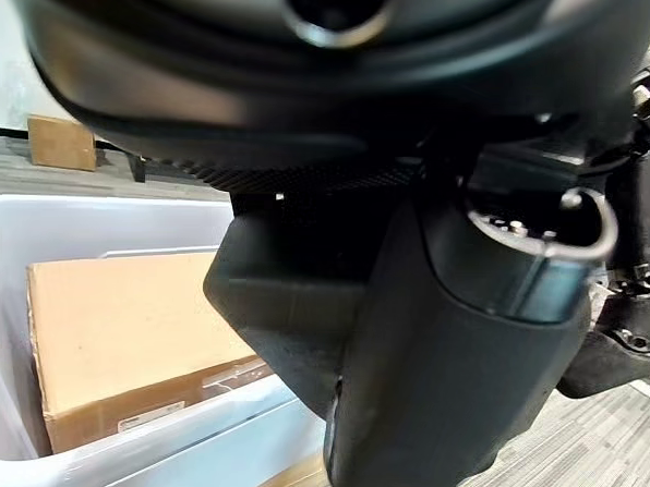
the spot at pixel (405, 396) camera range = 3 inches.
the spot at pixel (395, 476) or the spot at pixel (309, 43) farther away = The spot at pixel (395, 476).
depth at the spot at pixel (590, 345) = 6 inches.
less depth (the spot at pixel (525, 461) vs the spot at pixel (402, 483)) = The spot at pixel (402, 483).
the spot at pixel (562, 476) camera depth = 29 inches.
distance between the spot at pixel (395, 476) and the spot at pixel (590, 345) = 5 inches.
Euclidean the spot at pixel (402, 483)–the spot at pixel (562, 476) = 39 inches.
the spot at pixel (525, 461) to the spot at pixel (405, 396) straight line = 38 inches.
